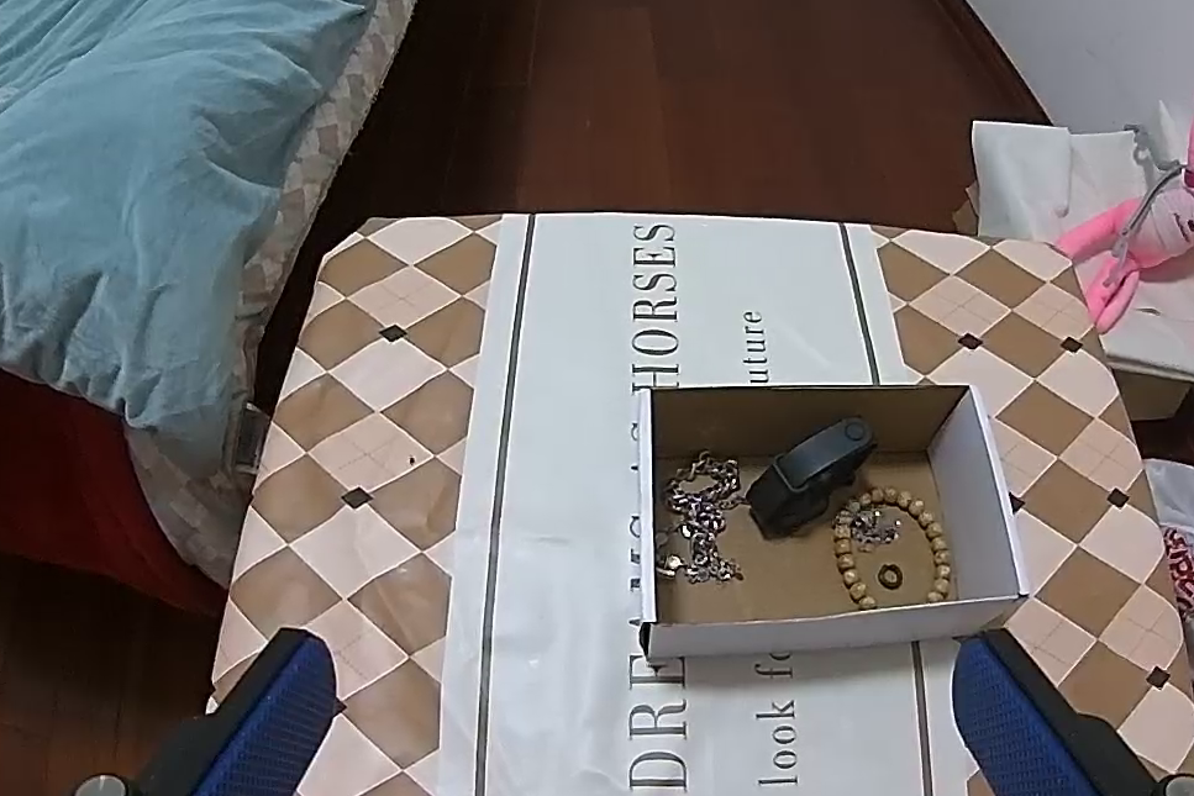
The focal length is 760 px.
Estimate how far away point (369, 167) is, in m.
1.224
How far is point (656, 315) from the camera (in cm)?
48.5
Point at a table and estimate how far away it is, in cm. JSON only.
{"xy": [388, 564], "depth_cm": 39.4}
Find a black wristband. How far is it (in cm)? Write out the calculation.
Pixel: (808, 472)
Edge pixels: (752, 514), (873, 440)
Size in the image = √((873 - 752)² + (514 - 440)²) = 142 px
Real size ≈ 7.4 cm
Distance from the camera = focal length · real size / size in the image = 760 · 7.4 / 142 = 39.6 cm
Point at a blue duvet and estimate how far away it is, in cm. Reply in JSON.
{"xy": [17, 132], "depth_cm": 36.1}
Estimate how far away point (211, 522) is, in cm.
49.7
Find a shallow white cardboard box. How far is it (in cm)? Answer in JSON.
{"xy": [987, 484], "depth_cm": 35.5}
